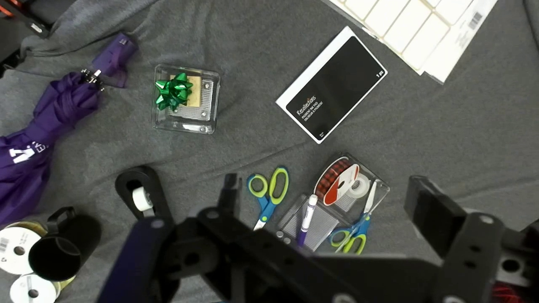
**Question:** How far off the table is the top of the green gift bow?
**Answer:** 0.101 m

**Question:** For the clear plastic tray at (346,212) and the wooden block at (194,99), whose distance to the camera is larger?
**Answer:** The clear plastic tray

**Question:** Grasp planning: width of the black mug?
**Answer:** 0.077 m

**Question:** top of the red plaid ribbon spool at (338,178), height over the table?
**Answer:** 0.078 m

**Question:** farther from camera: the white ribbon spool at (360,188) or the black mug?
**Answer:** The white ribbon spool

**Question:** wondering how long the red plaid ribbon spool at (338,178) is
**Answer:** 0.093 m

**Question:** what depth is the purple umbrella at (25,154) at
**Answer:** 0.516 m

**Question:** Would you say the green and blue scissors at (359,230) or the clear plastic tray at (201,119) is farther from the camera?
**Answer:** The green and blue scissors

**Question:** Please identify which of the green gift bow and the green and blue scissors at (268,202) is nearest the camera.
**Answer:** The green gift bow

